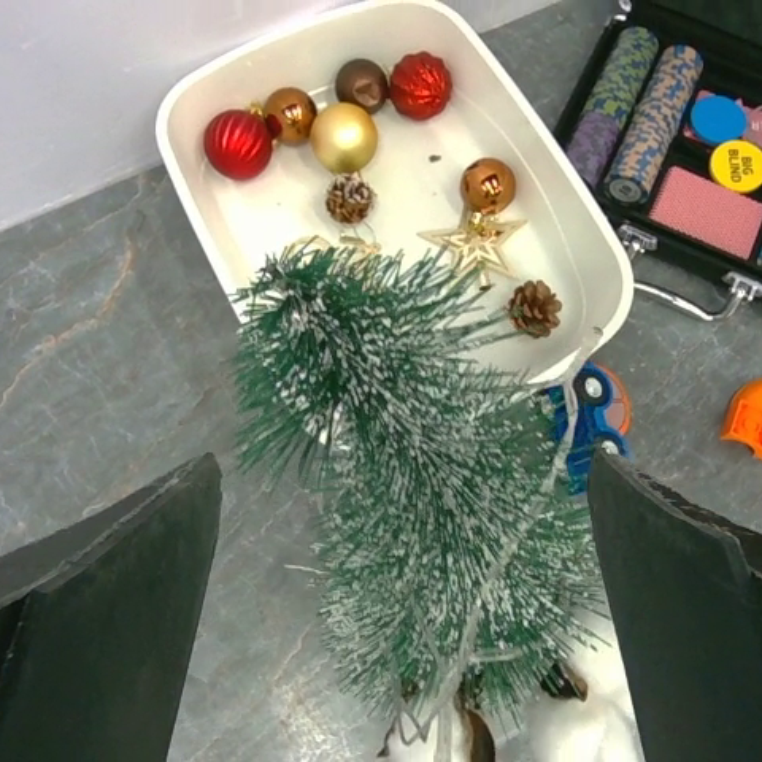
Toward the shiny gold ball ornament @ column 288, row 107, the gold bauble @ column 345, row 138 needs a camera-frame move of 5.0 cm to the left, 3.2 cm up and 1.4 cm forward.
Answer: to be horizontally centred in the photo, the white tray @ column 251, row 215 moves right.
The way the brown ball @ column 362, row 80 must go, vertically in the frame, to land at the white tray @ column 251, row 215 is down.
